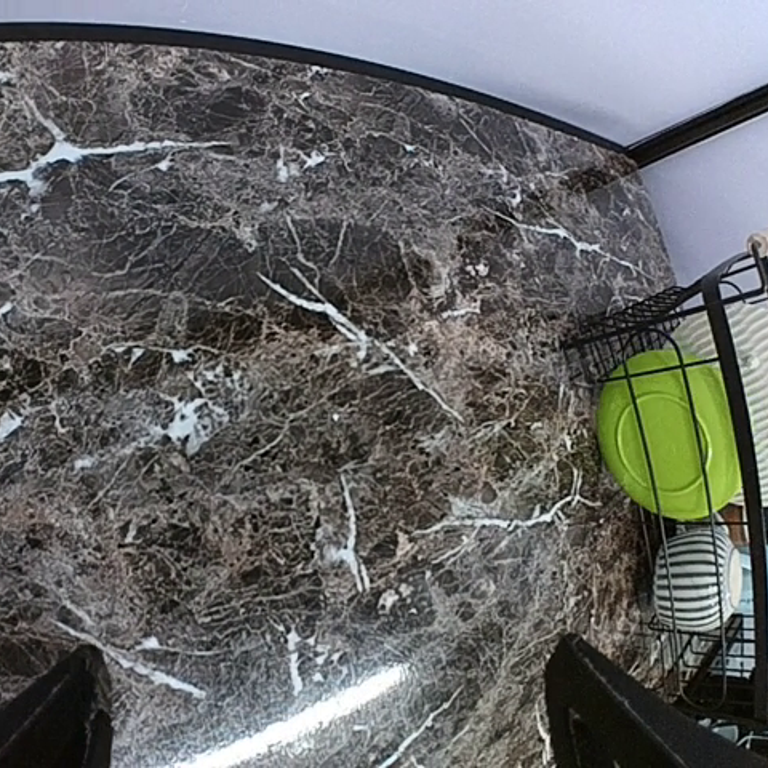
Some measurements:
- the lime-green plate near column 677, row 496 forward distance from tips along the gripper's axis: 248 mm
- sideways alignment to the lime-green plate: 291 mm to the right
